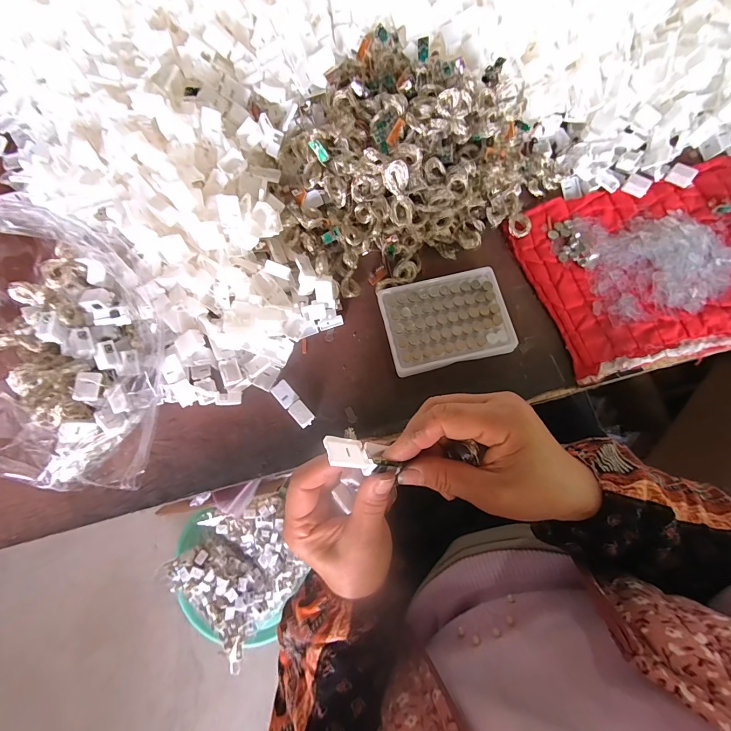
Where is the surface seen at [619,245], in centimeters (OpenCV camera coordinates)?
(29.4, -13.9, 40.9)

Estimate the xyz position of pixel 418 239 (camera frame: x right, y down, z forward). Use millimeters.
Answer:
(57, -136, 378)

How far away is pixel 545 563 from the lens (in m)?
0.344

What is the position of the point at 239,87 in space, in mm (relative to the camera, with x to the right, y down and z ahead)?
(-133, -293, 372)

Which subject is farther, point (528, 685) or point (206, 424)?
point (206, 424)

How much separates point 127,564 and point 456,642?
1105mm

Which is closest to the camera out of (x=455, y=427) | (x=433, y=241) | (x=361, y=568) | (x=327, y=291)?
(x=455, y=427)

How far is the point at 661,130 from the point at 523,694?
1.916ft

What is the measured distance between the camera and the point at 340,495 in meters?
0.245

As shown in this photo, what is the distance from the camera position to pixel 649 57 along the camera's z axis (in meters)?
0.412

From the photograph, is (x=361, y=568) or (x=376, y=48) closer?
(x=361, y=568)

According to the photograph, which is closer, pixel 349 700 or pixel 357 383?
pixel 349 700

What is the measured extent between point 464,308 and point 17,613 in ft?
4.671

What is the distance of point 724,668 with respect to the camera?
175 mm

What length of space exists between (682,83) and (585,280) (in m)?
0.269

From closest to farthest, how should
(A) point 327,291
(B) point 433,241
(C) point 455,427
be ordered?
(C) point 455,427
(A) point 327,291
(B) point 433,241

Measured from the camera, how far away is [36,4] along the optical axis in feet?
1.240

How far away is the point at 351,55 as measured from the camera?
1.251ft

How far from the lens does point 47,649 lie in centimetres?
96.7

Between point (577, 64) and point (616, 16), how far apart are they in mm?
61

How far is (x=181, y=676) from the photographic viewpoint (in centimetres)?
92.4

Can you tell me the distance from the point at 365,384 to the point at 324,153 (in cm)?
23.7

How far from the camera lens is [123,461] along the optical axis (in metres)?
0.324
